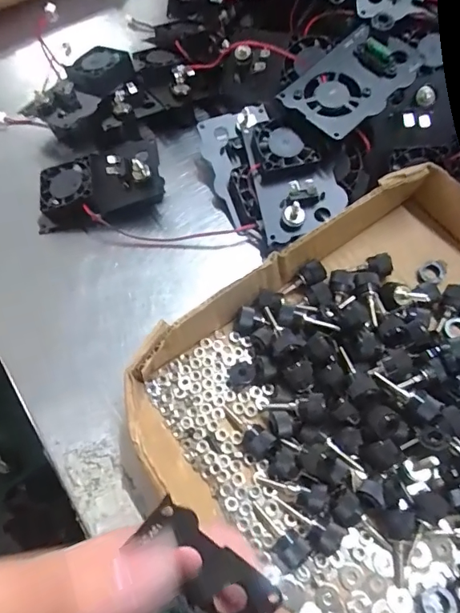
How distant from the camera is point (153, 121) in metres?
0.348

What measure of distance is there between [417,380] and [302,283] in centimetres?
8.7

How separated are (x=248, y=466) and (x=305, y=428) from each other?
1.44 inches

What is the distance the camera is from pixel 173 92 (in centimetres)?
34.5

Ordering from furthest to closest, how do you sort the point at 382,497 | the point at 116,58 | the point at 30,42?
the point at 30,42 → the point at 116,58 → the point at 382,497

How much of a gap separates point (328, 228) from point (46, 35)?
339mm

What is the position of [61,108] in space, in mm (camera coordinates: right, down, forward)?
(-124, -146, 337)

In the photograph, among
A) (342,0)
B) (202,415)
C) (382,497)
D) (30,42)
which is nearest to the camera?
(382,497)

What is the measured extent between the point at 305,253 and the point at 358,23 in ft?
0.553

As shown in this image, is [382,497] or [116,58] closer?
[382,497]

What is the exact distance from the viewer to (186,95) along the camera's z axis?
1.130 ft

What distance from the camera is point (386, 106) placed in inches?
11.84

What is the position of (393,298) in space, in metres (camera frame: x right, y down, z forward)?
(0.098, -0.005, 0.275)

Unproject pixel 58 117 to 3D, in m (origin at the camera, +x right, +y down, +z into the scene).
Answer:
(-0.124, -0.137, 0.333)

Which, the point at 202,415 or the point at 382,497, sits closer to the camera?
the point at 382,497

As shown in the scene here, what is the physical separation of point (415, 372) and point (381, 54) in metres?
0.201

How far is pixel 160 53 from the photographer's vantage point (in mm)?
374

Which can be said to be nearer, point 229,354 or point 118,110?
point 229,354

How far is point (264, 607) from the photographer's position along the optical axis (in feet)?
0.507

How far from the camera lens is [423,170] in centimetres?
27.9

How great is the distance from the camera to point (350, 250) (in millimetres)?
301

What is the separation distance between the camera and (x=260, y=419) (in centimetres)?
25.7

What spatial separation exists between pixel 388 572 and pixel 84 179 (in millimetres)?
292
